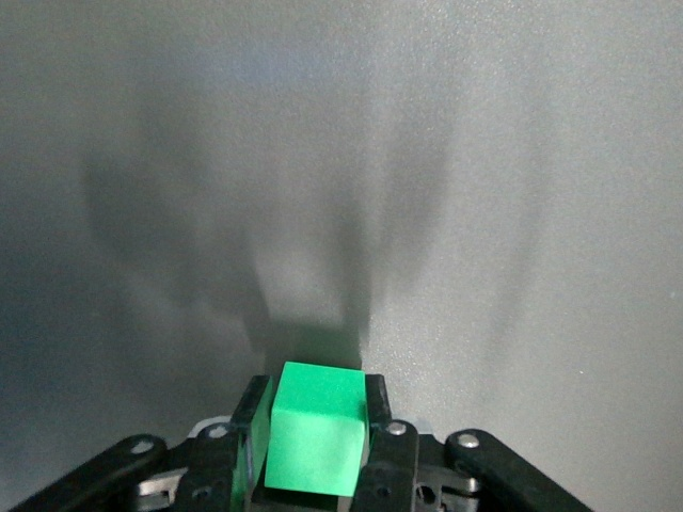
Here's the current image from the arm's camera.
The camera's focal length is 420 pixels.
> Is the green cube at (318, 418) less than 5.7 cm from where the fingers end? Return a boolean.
True
